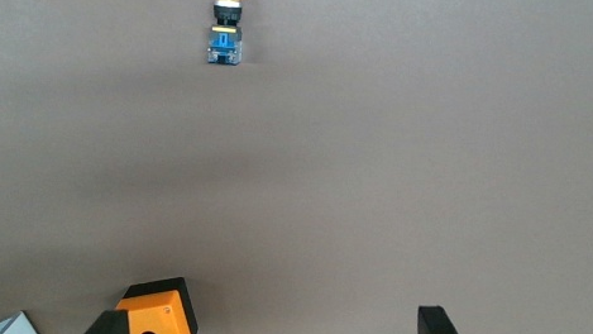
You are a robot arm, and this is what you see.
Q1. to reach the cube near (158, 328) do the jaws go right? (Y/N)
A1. N

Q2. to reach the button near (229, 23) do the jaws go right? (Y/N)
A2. N

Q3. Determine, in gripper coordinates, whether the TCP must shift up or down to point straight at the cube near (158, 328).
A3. It's down in the gripper's frame.

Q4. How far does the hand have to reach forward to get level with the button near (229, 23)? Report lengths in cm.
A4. Estimated 36.3 centimetres.

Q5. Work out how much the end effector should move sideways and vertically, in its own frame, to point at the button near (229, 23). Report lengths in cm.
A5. Move 6.6 centimetres left and 13.8 centimetres up.

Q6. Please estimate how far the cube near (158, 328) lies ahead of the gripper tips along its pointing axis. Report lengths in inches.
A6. Looks like 14.5 inches.

